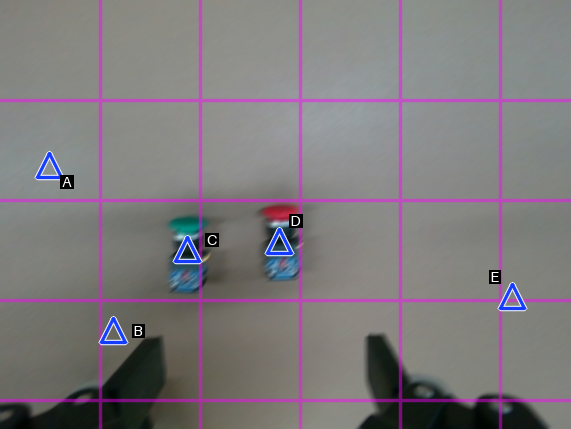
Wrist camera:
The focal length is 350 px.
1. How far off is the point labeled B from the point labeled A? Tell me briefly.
Roughly 203 mm.
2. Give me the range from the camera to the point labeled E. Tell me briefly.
I'd estimate 418 mm.
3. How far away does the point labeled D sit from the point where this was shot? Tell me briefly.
The point labeled D sits about 376 mm away.
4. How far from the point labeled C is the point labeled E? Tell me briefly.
My estimate is 391 mm.
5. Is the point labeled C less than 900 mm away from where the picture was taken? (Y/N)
Y.
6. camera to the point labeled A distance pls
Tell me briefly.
About 374 mm from the camera.
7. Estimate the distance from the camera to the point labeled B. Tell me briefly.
I'd say 411 mm.
